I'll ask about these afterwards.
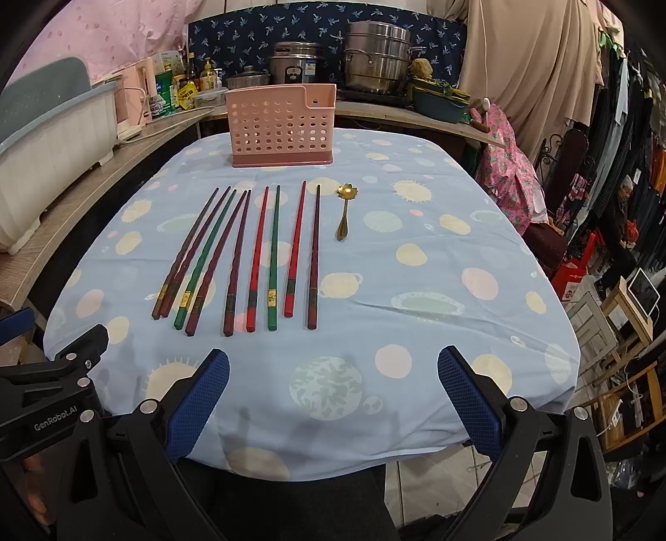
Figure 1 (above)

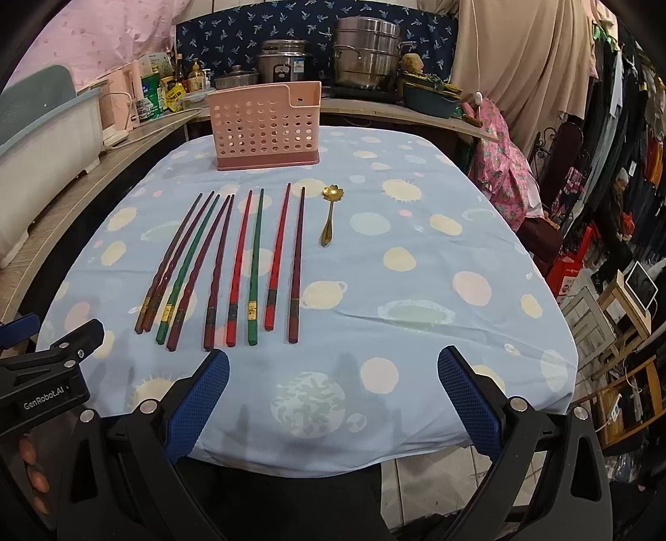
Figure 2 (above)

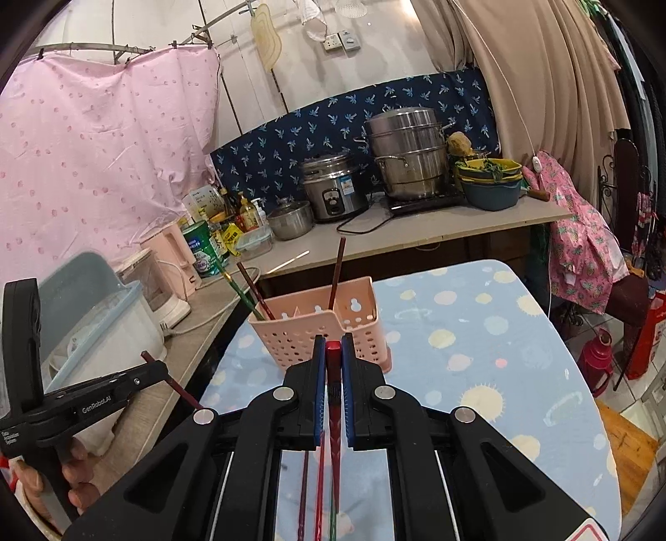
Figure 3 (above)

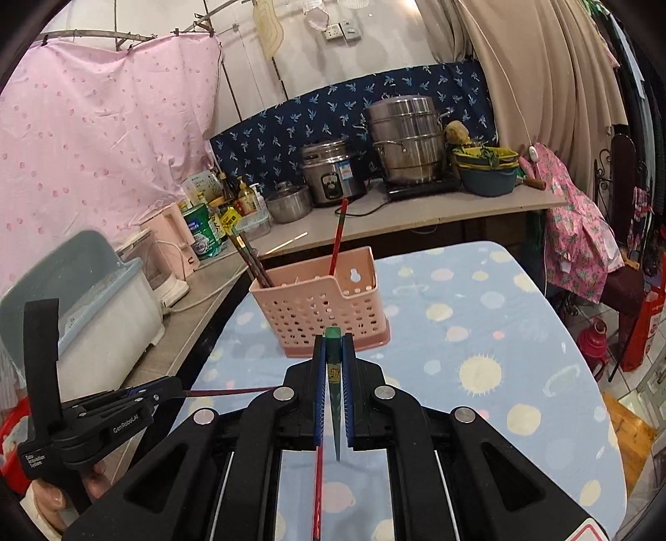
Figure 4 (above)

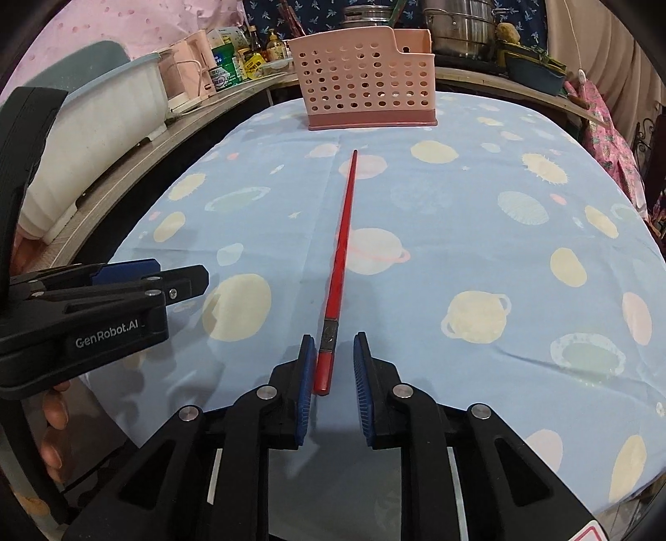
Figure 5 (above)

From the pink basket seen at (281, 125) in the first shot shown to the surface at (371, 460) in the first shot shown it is 0.459 m.
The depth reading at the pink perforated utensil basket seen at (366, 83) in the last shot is 0.262 m.
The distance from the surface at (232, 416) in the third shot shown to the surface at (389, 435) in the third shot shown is 0.048 m.
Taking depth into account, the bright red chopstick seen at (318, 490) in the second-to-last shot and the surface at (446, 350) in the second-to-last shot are 0.263 m apart.
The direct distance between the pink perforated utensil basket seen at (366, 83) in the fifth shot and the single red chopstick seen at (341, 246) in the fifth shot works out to 0.252 m.
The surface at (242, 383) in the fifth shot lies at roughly 0.125 m from the camera.
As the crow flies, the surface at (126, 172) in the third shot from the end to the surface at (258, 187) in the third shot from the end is 0.734 m.
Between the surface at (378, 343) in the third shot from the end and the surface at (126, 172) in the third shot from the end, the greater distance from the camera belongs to the surface at (126, 172) in the third shot from the end.
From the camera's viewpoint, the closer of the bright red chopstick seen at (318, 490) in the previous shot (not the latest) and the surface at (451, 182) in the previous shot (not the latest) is the bright red chopstick seen at (318, 490) in the previous shot (not the latest).
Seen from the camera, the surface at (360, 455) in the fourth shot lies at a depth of 0.258 m.
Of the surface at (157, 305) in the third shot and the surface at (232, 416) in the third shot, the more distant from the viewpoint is the surface at (157, 305) in the third shot.
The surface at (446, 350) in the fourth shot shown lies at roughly 0.349 m from the camera.
